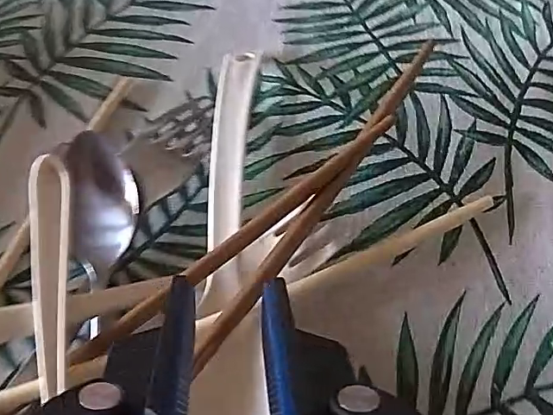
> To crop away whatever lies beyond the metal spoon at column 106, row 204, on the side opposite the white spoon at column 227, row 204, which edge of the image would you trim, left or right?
left
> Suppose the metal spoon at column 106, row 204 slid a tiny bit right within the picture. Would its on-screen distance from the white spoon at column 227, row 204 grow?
no
